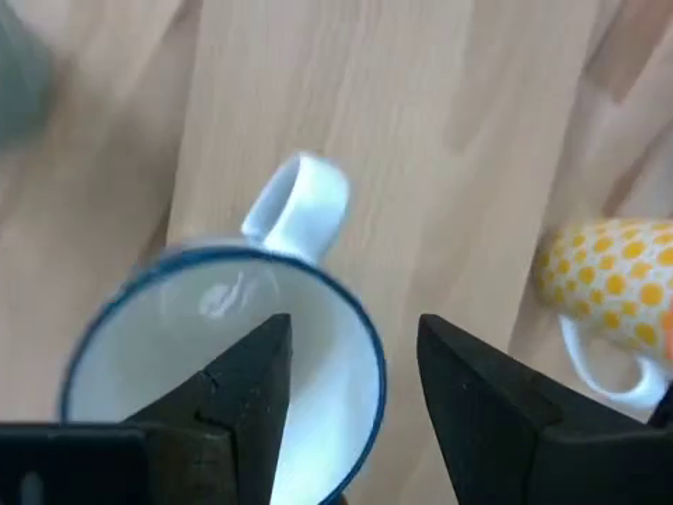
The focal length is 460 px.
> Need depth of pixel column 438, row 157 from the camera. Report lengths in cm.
23.6 cm
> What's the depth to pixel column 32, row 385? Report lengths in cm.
24.3 cm
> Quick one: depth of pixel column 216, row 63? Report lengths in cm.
19.9 cm
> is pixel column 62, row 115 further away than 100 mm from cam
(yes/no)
yes
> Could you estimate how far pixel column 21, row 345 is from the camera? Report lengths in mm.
238 mm
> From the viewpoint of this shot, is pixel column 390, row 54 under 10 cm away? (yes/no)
no
